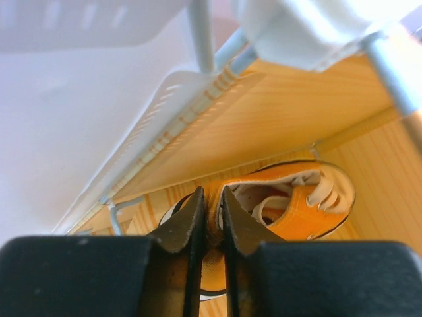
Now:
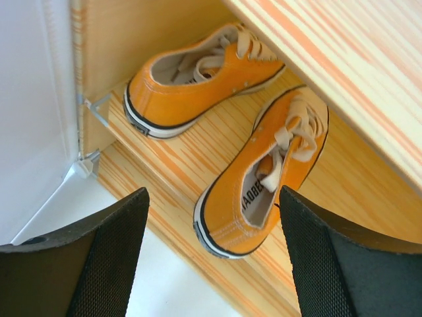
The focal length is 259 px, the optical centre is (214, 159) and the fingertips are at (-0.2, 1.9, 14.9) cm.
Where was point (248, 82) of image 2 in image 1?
[311, 236]
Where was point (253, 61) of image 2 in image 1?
[321, 211]
